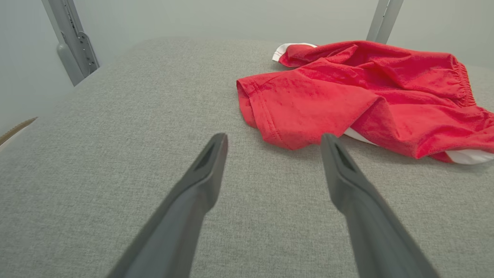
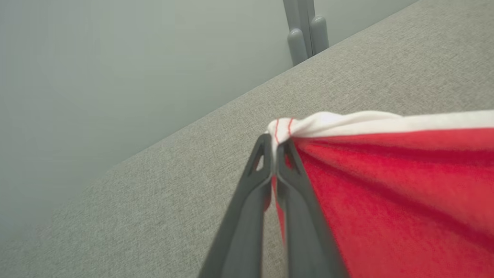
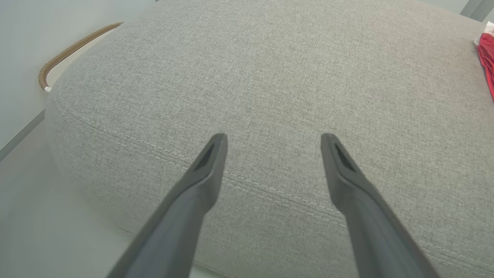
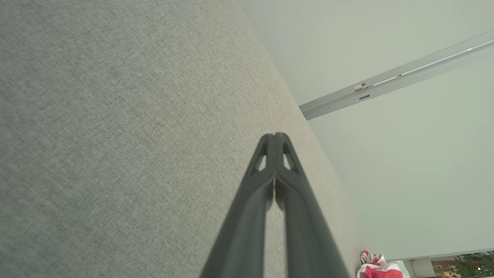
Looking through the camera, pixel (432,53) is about 59.4cm away.
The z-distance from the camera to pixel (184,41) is 24.3cm.
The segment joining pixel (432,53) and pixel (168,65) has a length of 72.3cm.
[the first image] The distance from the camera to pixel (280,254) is 18.3cm.
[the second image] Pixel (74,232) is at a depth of 23.8cm.
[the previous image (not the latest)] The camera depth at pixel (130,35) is 26.0cm.
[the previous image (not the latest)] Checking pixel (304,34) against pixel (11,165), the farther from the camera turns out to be pixel (11,165).
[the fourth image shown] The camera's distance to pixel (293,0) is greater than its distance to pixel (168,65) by 40.9cm.
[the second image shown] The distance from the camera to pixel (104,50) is 41.6cm.
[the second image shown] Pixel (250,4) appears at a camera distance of 44.4cm.
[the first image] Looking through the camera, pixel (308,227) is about 19.4cm away.
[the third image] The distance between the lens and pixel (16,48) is 42.5cm.
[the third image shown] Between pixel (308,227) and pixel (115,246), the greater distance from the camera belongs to pixel (115,246).
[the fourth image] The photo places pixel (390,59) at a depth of 64.1cm.
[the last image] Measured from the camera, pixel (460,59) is 57.6cm away.
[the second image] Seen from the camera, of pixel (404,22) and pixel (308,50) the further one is pixel (308,50).
